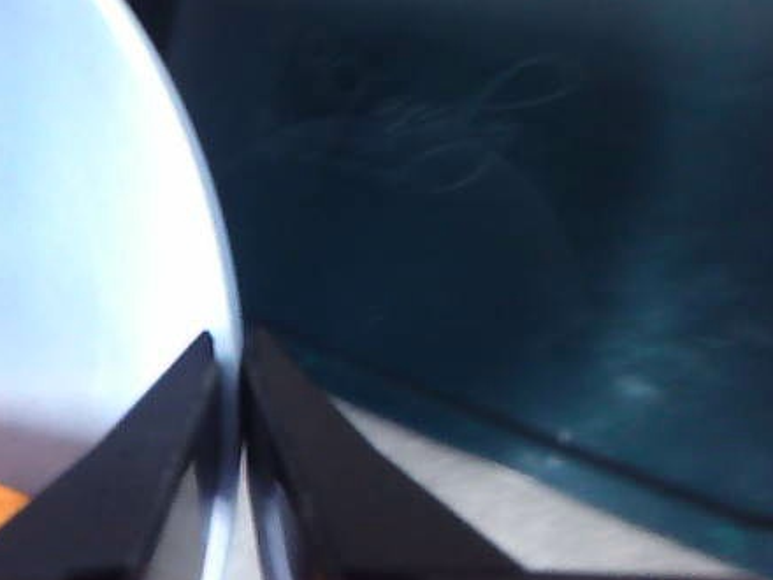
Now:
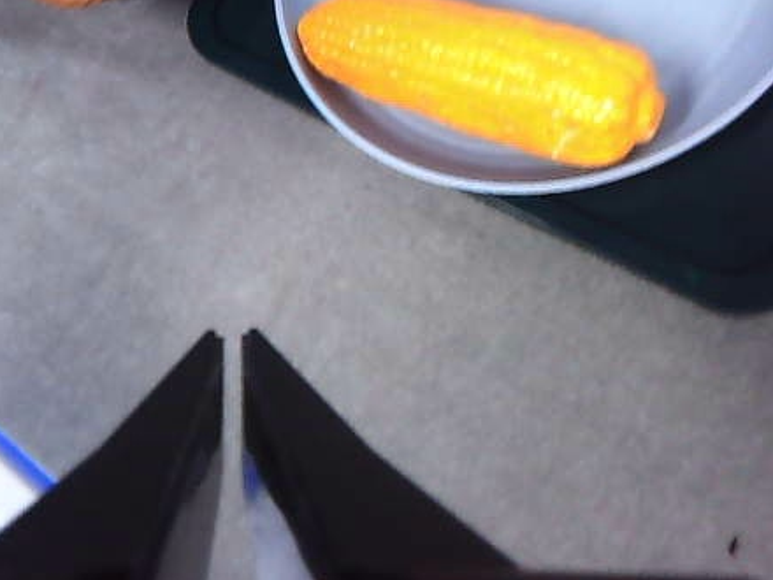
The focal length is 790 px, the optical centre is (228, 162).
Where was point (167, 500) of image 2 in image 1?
on the gripper
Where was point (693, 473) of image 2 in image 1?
out of view
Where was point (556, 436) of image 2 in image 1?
out of view
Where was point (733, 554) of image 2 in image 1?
out of view
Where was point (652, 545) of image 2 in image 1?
out of view
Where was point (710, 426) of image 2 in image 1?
out of view
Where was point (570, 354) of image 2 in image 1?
out of view
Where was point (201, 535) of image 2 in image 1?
on the gripper
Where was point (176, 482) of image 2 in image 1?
on the gripper
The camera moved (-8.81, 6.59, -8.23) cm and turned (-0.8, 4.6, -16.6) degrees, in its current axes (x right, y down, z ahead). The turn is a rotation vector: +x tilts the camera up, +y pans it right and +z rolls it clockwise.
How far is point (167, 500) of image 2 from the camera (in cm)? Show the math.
Same point in image 1: it moves with the camera, so can't triangulate
Estimated depth ≈ 7.4 cm
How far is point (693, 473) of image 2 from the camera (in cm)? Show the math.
Same point in image 1: out of view, so can't triangulate
Estimated depth ≈ 25.8 cm
